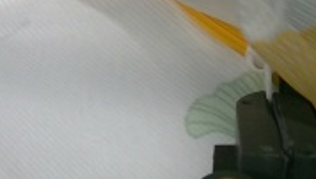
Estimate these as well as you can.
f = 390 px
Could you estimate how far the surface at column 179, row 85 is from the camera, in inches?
Roughly 5.2 in from the viewpoint.
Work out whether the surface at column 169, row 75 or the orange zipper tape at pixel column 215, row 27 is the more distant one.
That's the surface at column 169, row 75.
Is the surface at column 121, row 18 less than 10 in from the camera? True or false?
True.
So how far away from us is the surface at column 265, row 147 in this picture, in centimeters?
Maybe 7.4 cm.
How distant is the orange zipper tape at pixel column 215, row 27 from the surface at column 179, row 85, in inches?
1.3 in
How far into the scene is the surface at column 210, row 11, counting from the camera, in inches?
Estimated at 3.9 in.
